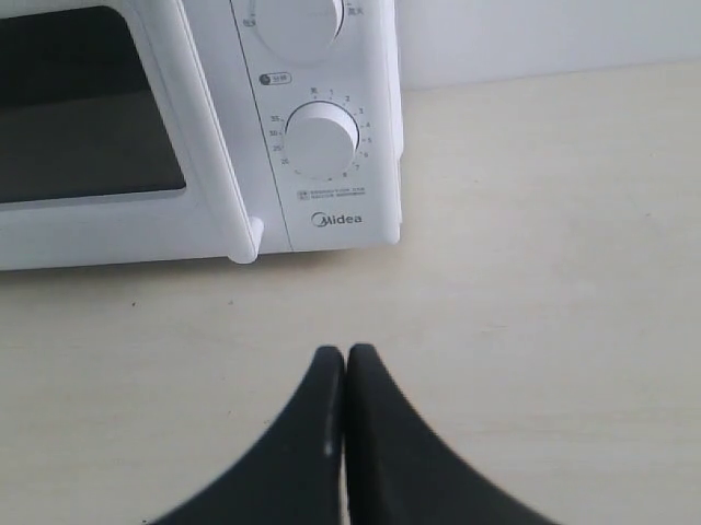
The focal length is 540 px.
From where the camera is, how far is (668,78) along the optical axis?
0.58m

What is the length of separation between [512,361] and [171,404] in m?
0.20

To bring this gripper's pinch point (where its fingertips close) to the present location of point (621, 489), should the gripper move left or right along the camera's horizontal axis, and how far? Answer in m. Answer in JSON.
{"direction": "right", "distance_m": 0.127}

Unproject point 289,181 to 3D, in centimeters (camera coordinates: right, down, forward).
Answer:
(-3.9, -3.9, 36.1)

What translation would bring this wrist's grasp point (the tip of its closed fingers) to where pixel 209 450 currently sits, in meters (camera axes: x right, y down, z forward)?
(-0.075, 0.084, 0.178)

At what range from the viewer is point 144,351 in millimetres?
365

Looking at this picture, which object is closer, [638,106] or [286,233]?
[286,233]

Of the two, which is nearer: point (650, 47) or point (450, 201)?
point (450, 201)

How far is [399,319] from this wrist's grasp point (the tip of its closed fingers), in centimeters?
23.9

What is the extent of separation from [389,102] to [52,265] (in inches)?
11.44

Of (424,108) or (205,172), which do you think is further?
(424,108)

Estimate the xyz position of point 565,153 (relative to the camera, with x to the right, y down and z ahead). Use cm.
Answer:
(19.6, -7.7, 49.0)

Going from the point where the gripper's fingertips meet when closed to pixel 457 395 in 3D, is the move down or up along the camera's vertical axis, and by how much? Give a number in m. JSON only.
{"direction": "down", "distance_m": 0.056}

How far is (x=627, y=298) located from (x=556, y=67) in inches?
14.09

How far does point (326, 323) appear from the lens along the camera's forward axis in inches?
14.23

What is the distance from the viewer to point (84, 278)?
43.8cm

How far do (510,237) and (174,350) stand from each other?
0.831 ft

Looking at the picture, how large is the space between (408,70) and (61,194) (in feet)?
1.28

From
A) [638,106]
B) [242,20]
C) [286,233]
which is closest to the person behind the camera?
[242,20]

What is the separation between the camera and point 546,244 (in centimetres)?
39.5

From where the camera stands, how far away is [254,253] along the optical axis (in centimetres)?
36.9

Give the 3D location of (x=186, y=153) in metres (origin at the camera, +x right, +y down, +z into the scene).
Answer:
(-0.099, -0.052, 0.331)

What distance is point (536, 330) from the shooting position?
0.33 metres

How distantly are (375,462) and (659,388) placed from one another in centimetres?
27.5

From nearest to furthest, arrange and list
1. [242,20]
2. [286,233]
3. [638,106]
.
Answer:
[242,20]
[286,233]
[638,106]

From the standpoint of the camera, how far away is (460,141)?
53.3cm

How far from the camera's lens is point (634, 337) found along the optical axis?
32.0 cm
